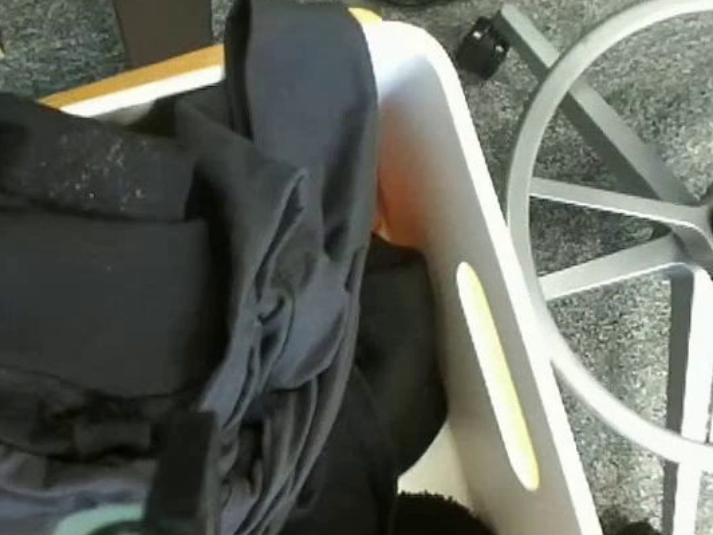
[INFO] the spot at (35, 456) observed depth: 30.0 cm
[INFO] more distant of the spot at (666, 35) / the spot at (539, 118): the spot at (666, 35)
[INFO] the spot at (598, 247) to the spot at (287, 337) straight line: 86.6 cm
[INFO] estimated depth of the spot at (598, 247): 116.5 cm
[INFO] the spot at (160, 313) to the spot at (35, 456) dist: 6.0 cm
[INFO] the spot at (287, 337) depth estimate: 35.6 cm
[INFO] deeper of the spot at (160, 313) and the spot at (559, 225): the spot at (559, 225)
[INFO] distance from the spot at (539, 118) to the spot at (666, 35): 41.8 cm
